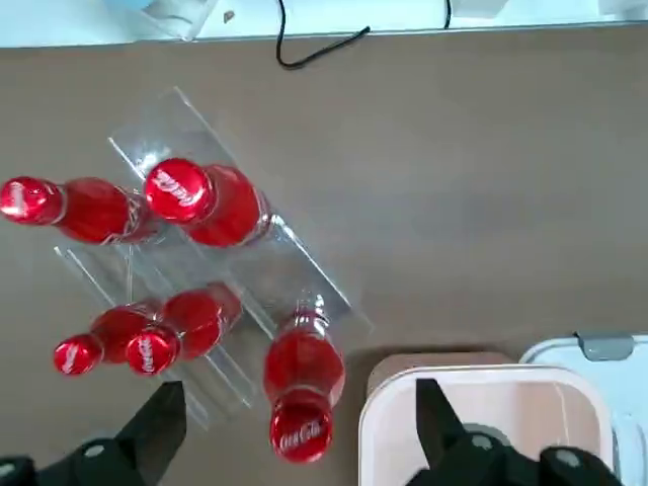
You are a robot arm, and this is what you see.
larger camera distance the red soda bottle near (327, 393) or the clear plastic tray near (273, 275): the clear plastic tray
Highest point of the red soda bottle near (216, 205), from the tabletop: 0.330m
